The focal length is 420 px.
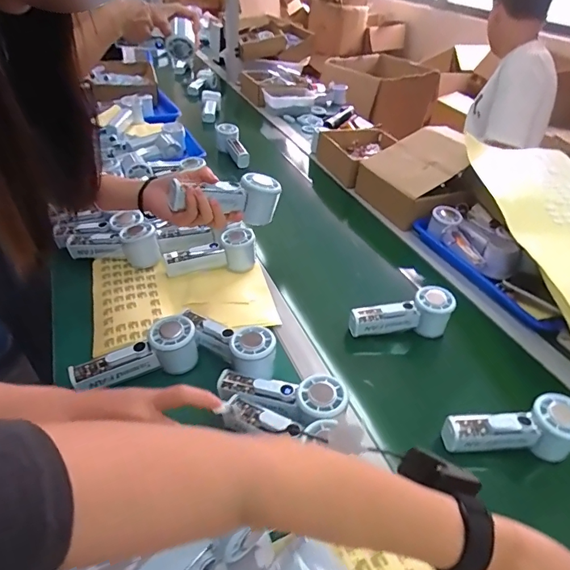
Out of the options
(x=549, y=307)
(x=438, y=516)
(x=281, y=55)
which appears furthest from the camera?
(x=281, y=55)

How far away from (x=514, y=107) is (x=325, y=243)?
812mm

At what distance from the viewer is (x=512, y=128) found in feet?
4.156

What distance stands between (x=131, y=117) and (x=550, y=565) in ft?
3.891

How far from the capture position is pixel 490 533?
31.3 centimetres

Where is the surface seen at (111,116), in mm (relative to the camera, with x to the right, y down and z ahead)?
(-467, -454, 1127)

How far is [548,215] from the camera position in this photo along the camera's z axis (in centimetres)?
71.1

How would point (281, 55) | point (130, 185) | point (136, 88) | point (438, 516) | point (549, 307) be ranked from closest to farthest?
point (438, 516) < point (130, 185) < point (549, 307) < point (136, 88) < point (281, 55)

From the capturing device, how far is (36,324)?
27.43 inches

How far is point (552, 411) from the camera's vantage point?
480 mm

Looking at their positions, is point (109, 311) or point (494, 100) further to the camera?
point (494, 100)

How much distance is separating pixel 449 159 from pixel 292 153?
27.59 inches

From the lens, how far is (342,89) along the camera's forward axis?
1494 millimetres

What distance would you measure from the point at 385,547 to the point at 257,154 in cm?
131.8

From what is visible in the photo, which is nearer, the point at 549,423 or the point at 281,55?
the point at 549,423

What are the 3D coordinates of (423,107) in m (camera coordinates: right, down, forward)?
(0.667, -0.858, 2.016)

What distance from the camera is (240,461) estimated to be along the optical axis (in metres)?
0.275

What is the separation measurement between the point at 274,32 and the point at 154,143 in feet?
2.990

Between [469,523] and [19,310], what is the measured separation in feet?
2.273

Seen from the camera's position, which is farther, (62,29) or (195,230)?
(195,230)

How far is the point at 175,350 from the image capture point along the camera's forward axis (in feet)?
1.710

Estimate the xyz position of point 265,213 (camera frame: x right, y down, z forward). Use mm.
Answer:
(-29, -104, 609)

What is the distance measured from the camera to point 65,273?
701mm
